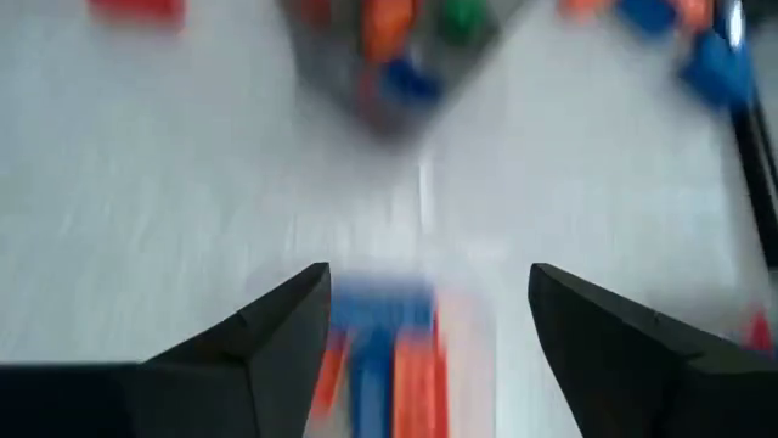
The displacement from the fingertips to the orange block located at column 384, row 23 in the end-effector frame is 1.4 centimeters to the left, 9.2 centimeters up and 26.4 centimeters forward.
The displacement from the fingertips to the blue block located at column 717, row 74 in the end-effector frame is 30.5 centimeters to the right, 5.2 centimeters up and 30.2 centimeters forward.
